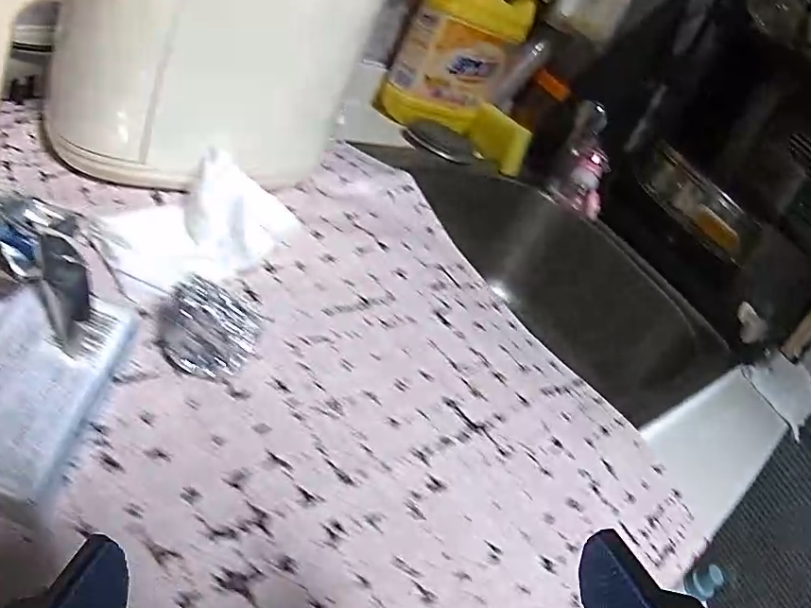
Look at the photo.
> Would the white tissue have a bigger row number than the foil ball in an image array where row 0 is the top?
no
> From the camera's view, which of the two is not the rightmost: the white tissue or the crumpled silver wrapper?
the crumpled silver wrapper
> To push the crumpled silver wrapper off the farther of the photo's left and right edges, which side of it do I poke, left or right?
left
